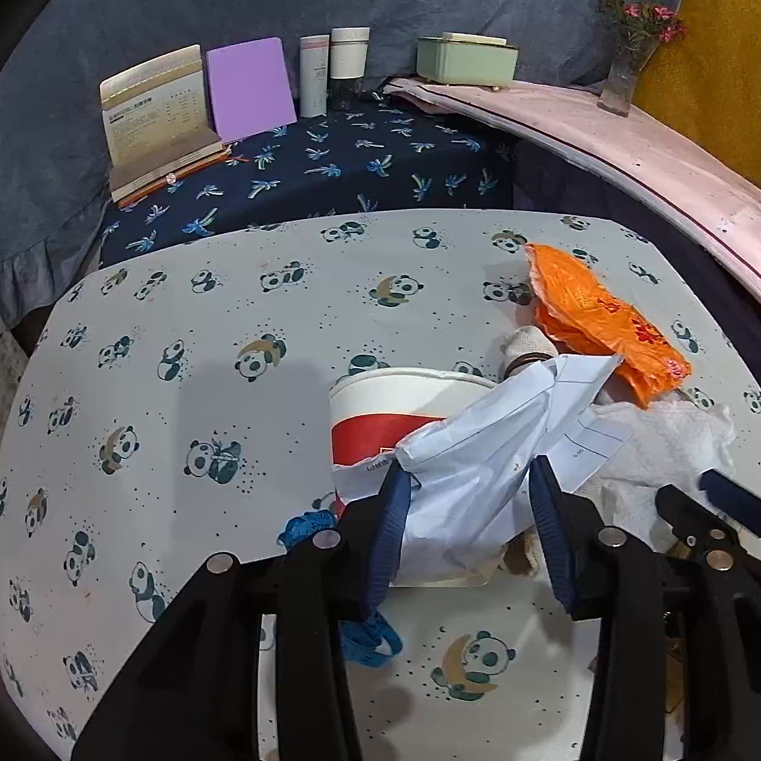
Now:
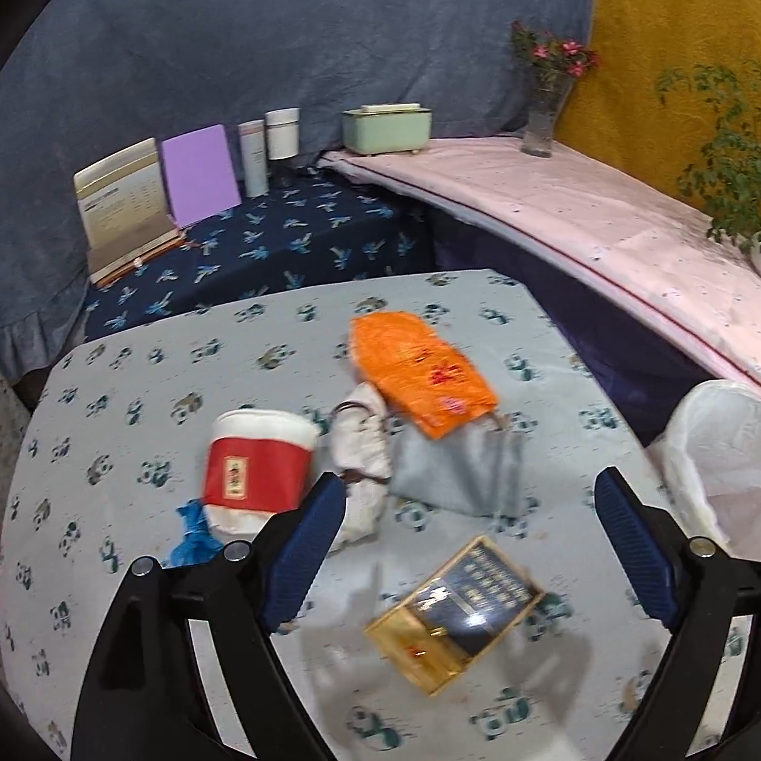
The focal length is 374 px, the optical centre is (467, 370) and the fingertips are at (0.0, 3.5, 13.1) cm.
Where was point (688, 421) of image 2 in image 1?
out of view
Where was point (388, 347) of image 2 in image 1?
[570, 291]
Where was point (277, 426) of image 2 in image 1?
[456, 393]
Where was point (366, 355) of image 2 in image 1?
[554, 293]
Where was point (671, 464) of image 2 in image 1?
out of view
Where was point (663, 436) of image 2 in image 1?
out of view
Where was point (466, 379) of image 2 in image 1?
[665, 341]
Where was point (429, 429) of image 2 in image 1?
[643, 394]
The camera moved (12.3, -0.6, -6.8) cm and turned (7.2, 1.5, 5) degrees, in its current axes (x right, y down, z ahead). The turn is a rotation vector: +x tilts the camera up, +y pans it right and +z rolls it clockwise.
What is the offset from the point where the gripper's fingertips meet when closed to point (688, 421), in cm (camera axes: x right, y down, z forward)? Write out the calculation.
In image 1: out of view, so can't triangulate
Depth by eye ~ 28.7 cm
Right of the camera ~ 19.5 cm
Down from the camera ~ 4.5 cm
From the fingertips = (right, down, depth) - fingertips = (19.5, 4.5, 28.7) - (0.0, 3.5, 13.1) = (19.5, 1.0, 15.6) cm
Between the fingers? no
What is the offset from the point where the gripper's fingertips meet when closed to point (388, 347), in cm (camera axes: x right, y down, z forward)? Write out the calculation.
In image 1: (570, 291)
Lens distortion: small
Corrected for the turn = (570, 291) rotated by (-7.2, -1.5, -5) degrees = (553, 331)
Parallax in x = 553 - 388 = 165 px
Pixels from centre = 553 - 467 = 86 px
Depth = (focal length * move right - pixels from centre * move ahead) / parallax = (374 * 12.3 - 86 * (-6.8)) / 165 = (4600.2 - (-584.8)) / 165 = 5185 / 165 = 31.4 cm
Right of the camera ~ -6.8 cm
Down from the camera ~ -2.0 cm
From the fingertips = (right, down, depth) - fingertips = (-6.8, -2.0, 31.4) - (0.0, 3.5, 13.1) = (-6.8, -5.5, 18.3) cm
Between the fingers? no
